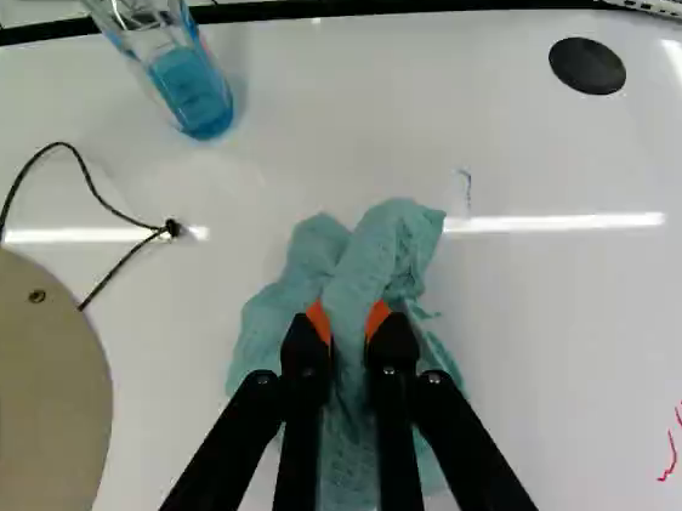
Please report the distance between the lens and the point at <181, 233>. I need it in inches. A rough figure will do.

11 in

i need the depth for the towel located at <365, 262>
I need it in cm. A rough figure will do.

16 cm

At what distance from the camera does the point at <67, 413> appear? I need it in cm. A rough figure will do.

22 cm

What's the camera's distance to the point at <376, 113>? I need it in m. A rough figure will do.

0.31 m

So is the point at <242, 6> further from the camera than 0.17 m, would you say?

Yes

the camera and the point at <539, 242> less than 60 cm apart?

Yes

